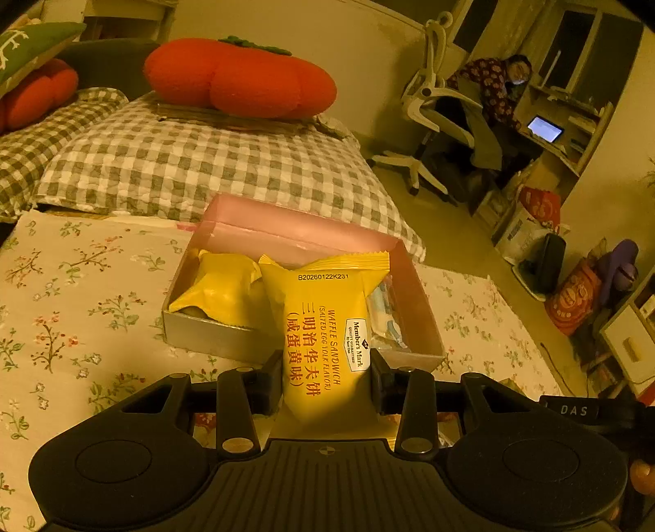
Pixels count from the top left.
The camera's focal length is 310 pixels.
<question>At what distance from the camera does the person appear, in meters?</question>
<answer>1.345 m</answer>
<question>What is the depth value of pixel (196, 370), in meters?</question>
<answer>0.226 m</answer>
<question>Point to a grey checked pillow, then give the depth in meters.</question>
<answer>(205, 164), 0.343 m</answer>
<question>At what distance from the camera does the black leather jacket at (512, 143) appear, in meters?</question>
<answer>black leather jacket not visible</answer>
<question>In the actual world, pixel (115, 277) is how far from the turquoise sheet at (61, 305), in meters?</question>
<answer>not visible</answer>
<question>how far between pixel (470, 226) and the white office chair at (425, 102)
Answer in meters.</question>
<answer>0.794 m</answer>
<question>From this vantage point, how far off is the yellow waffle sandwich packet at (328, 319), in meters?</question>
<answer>0.129 m</answer>
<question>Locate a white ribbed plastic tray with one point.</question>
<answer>not in view</answer>
